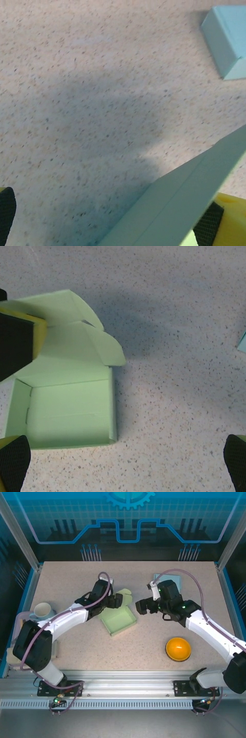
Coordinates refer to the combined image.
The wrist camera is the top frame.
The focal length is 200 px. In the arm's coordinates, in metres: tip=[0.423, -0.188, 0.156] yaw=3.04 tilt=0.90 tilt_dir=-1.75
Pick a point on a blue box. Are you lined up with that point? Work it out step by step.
Blue box: pixel (236, 38)
Spot straight below the gripper: (88, 209)
Error right in the image ~ 0.199 m
Error up in the image ~ 0.221 m
Image right, in the arm's axes = (cos(yaw), sin(yaw)) = (cos(3.04), sin(3.04)) = (-0.995, 0.101)
Image up, in the arm's axes = (-sin(yaw), cos(yaw)) = (-0.101, -0.995)
Move = error right * image right + error up * image up = 0.199 * (-0.995, 0.101) + 0.221 * (-0.101, -0.995) = (-0.220, -0.200) m
New position = tip + move = (0.423, -0.188) + (-0.220, -0.200) = (0.203, -0.388) m
Length of the move = sqrt((-0.220)**2 + (-0.200)**2) = 0.297 m
Lined up (within 0.02 m)? 0.297 >= 0.02, so no
